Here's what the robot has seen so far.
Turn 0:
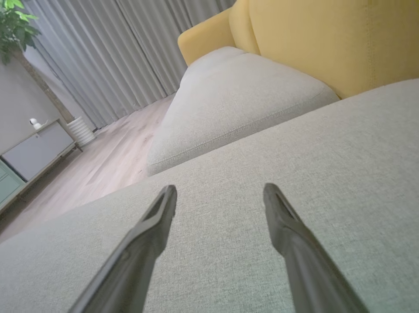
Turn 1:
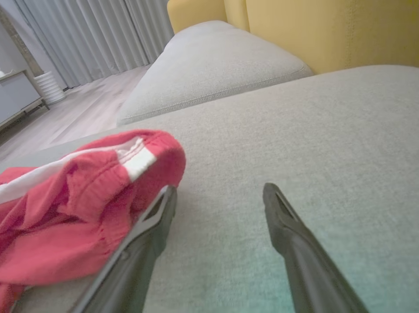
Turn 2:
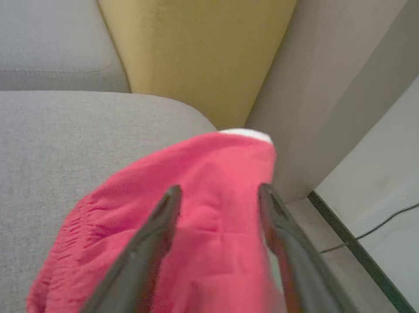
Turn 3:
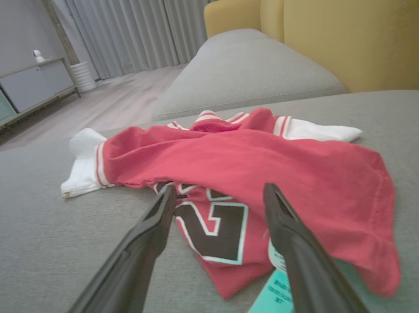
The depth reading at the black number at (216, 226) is 15.1cm.
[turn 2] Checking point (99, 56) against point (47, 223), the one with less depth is point (47, 223).
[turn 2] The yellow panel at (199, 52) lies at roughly 42.5cm from the camera.
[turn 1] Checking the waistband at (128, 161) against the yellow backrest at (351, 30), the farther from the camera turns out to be the yellow backrest.
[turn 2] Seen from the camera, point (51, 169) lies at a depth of 19.8cm.
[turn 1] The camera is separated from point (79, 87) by 348.7cm.
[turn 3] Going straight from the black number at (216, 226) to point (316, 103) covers 31.0cm.
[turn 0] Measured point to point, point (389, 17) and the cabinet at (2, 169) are 268.0cm apart.
